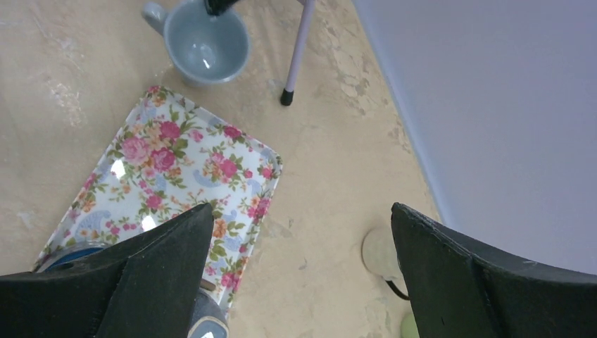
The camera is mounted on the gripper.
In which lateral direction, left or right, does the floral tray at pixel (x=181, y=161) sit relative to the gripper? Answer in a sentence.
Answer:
The lateral correction needed for the floral tray at pixel (x=181, y=161) is to the left.
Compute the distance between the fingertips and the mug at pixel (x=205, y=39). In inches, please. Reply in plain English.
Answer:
Distance from the fingertips to the mug at pixel (x=205, y=39): 11.1 inches.
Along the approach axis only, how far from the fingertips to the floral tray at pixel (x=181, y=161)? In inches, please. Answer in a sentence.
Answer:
In the gripper's forward direction, the gap from the tips to the floral tray at pixel (x=181, y=161) measures 8.0 inches.
